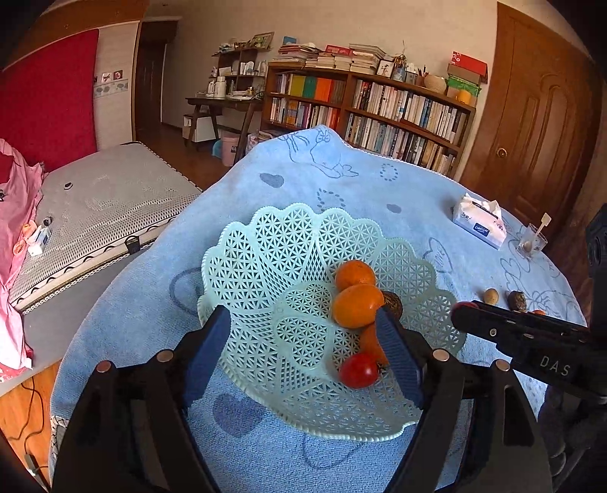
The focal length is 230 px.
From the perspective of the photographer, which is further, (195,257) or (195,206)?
(195,206)

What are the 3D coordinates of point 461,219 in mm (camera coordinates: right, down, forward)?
(322, -60, 388)

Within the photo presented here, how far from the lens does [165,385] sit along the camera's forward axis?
54mm

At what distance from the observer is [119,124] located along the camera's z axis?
211.0 centimetres

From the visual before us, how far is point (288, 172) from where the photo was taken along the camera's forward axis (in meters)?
0.328

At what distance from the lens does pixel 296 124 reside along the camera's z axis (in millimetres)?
1718

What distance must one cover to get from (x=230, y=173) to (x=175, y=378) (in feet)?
0.988

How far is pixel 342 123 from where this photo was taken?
1447 millimetres

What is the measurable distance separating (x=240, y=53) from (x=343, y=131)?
1.505 metres

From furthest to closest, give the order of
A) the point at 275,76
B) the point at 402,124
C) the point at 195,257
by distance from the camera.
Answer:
the point at 275,76
the point at 402,124
the point at 195,257

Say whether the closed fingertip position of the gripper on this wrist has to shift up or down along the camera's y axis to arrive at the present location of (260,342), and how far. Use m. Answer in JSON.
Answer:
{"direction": "down", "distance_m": 0.033}

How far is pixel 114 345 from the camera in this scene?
0.376ft

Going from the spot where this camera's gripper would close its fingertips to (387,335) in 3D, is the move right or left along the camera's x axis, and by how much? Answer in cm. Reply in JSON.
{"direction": "right", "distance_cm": 4.0}

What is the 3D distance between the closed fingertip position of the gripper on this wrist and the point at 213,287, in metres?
0.060

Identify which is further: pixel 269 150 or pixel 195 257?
pixel 269 150

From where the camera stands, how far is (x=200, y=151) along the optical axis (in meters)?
2.630

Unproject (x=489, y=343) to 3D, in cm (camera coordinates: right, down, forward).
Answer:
(23.1, 11.5, 19.8)

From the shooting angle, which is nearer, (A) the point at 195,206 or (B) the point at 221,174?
(A) the point at 195,206

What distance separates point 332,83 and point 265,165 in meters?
1.550

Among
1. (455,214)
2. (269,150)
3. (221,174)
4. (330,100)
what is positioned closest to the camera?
(269,150)

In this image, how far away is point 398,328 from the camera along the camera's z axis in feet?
0.298

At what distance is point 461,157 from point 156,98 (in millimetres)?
5674

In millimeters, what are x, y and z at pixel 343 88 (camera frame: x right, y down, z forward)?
(303, -1135, 1351)

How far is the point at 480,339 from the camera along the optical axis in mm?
201

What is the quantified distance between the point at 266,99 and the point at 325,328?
209.6 centimetres

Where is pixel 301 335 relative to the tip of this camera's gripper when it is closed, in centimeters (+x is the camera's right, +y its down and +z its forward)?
(0.1, 3.6, 5.0)

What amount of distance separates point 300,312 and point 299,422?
11.5 cm
